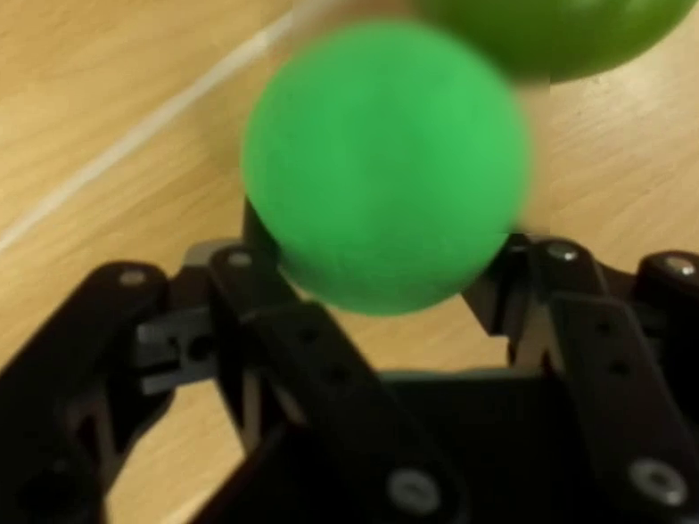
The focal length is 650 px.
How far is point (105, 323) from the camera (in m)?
0.104
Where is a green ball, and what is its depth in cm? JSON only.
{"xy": [387, 137], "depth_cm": 12.6}
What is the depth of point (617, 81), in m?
0.196
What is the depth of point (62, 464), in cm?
7.7
